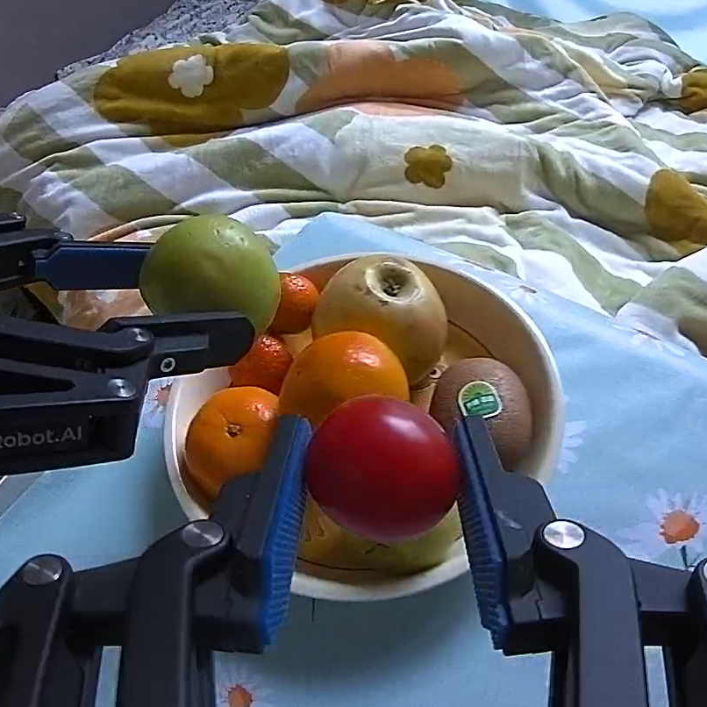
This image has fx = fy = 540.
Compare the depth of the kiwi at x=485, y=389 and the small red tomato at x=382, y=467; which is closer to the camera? the small red tomato
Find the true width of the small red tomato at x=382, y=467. 3.3 centimeters
